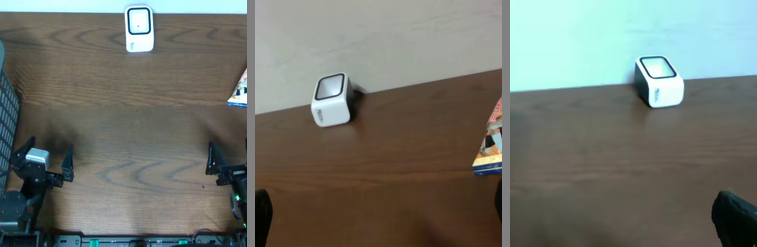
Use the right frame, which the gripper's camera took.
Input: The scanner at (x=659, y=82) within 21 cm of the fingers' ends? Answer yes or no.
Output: No.
